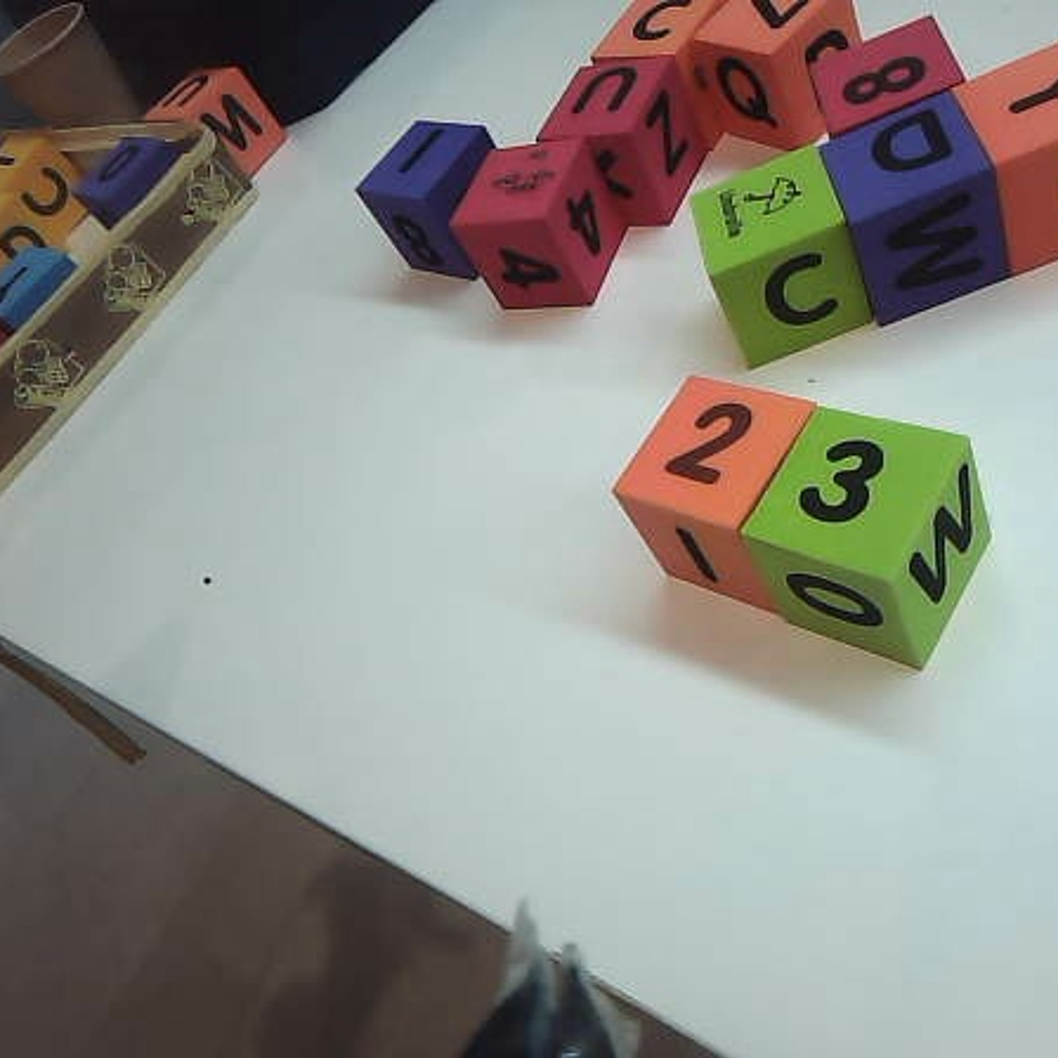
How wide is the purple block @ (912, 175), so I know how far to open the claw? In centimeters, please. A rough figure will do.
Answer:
~5 cm
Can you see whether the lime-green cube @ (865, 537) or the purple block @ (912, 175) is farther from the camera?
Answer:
the purple block
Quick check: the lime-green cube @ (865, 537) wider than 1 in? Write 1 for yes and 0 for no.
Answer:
1
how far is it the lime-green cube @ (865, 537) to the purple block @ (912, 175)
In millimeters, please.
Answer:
~149 mm
